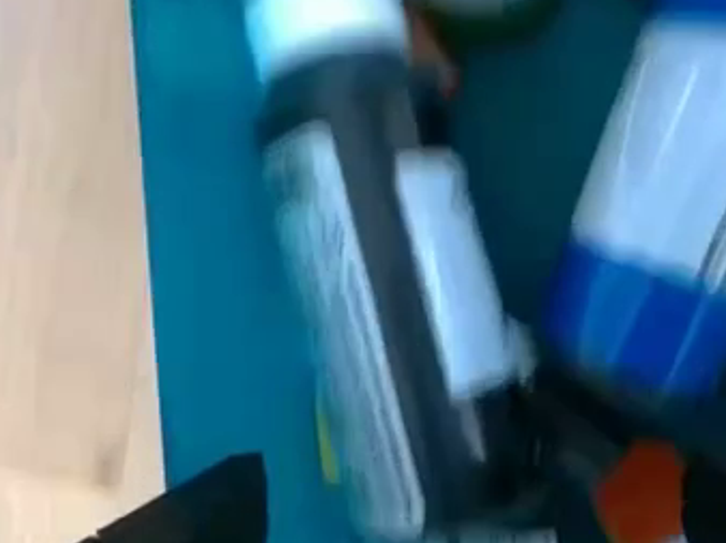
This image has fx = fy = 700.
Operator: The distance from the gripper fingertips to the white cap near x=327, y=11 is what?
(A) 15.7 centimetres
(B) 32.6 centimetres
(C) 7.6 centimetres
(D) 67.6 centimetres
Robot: (C) 7.6 centimetres
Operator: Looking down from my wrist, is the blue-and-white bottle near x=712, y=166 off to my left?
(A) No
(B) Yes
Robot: (A) No
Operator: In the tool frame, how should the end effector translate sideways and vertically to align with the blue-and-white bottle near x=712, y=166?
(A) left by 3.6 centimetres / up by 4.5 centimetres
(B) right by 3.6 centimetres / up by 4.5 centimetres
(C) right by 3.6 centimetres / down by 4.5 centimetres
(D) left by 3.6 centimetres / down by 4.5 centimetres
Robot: (B) right by 3.6 centimetres / up by 4.5 centimetres
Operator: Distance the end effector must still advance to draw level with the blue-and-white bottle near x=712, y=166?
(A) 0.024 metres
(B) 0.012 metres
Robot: (B) 0.012 metres
